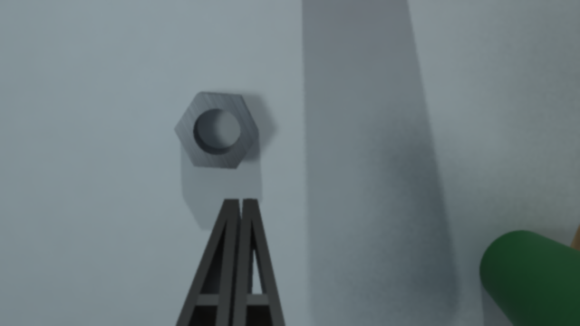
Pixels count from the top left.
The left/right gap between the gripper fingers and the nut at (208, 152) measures 1.1 inches to the left.
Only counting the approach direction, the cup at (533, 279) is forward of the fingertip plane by 1.6 inches.
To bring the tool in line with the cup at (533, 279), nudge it right.
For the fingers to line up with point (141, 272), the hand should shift 2.9 inches to the left.
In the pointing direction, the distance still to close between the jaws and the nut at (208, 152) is 3.8 inches.
